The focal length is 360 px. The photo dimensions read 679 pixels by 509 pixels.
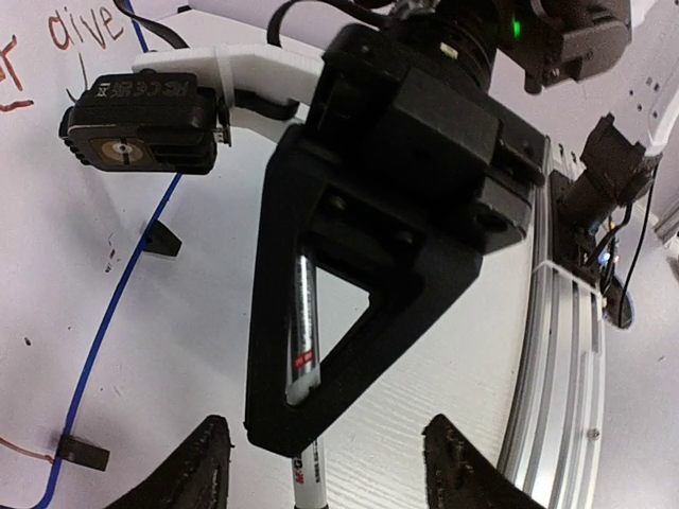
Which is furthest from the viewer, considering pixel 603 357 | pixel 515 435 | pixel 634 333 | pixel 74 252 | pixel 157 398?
pixel 634 333

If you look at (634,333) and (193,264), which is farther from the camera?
(634,333)

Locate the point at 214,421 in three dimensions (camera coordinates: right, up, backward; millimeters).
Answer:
(-31, -46, -86)

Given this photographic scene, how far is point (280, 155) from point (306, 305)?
0.132 feet

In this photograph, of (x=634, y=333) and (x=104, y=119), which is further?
(x=634, y=333)

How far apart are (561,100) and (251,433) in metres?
0.601

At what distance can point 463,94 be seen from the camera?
0.253 ft

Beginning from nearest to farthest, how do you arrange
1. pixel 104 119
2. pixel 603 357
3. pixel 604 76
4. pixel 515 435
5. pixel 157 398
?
pixel 104 119 → pixel 157 398 → pixel 515 435 → pixel 603 357 → pixel 604 76

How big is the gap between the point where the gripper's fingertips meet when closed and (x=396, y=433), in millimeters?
145

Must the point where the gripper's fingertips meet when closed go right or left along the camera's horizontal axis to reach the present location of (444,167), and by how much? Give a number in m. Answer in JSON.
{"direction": "right", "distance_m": 0.026}

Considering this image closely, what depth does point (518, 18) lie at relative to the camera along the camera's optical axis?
0.115m

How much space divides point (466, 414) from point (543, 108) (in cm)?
48.7

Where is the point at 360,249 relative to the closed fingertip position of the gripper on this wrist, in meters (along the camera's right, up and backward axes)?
(0.008, 0.051, -0.003)

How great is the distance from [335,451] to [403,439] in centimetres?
4.7

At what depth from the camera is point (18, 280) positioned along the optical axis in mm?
127

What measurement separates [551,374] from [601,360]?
0.083 meters

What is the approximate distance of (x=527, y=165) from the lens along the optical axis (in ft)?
0.256

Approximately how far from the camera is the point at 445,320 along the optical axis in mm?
277

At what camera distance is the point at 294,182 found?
0.090 meters

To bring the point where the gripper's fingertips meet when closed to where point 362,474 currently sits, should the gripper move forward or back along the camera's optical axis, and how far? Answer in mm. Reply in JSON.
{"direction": "forward", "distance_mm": 98}

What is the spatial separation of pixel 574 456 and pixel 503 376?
0.321ft

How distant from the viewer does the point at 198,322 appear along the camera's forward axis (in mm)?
228

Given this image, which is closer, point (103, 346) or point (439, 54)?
point (439, 54)

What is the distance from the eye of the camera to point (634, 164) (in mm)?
274

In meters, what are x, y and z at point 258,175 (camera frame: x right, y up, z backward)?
(-0.067, 0.067, -0.327)

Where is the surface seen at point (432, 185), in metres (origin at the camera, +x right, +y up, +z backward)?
(0.026, 0.016, -0.088)

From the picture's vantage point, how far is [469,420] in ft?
0.748
